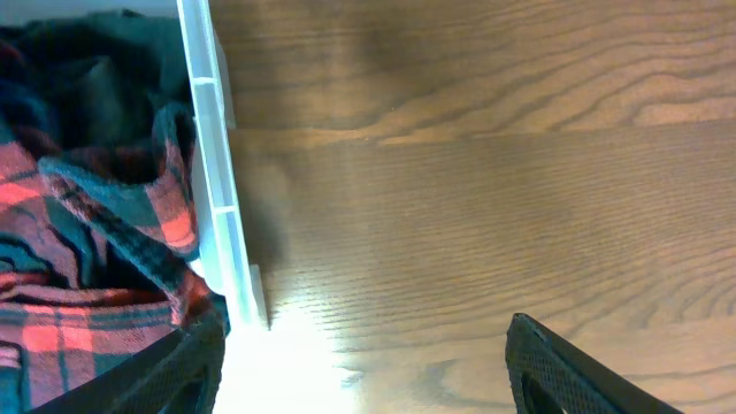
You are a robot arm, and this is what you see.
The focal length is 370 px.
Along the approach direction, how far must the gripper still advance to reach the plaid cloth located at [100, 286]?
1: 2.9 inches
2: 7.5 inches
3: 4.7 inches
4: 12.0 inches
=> 1
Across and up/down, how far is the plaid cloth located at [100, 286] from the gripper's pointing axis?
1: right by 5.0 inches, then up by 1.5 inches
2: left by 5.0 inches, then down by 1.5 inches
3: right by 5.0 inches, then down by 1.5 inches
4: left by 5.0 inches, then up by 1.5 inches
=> 2
